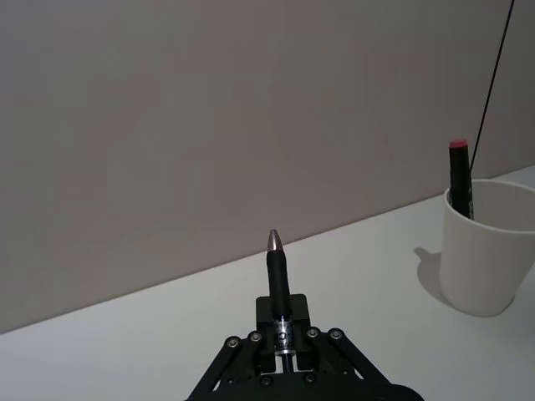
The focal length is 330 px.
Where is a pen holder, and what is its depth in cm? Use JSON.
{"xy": [487, 258], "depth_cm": 27.4}
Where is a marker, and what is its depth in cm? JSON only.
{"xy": [460, 164], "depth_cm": 29.9}
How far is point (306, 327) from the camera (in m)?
0.154
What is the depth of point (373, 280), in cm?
36.2
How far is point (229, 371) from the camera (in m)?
0.134
